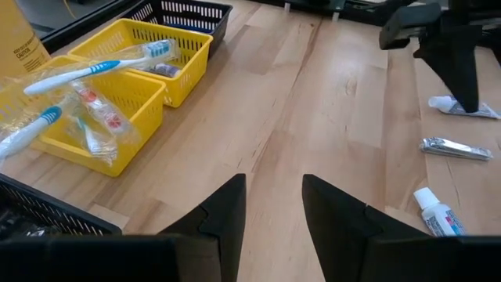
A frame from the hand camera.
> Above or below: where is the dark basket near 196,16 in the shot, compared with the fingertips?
In the shot, the dark basket near 196,16 is above the fingertips.
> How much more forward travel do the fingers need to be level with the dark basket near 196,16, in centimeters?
Around 41.3 centimeters to go.
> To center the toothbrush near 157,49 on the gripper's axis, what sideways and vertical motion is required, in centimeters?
The in-plane displacement from the gripper axis to the toothbrush near 157,49 amounts to 13.5 centimeters left and 5.8 centimeters up.
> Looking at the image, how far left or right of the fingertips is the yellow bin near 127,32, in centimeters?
Roughly 20.5 centimeters left.
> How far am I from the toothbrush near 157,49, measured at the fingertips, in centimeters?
The toothbrush near 157,49 is 29.4 centimeters away.
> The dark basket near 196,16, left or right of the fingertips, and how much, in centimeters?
Roughly 11.4 centimeters left for the dark basket near 196,16.
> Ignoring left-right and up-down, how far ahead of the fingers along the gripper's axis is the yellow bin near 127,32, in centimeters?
About 32.8 centimeters.
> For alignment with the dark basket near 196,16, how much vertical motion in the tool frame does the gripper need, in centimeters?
Shift 11.6 centimeters up to line up.
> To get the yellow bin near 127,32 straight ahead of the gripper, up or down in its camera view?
Go up to aim at the yellow bin near 127,32.
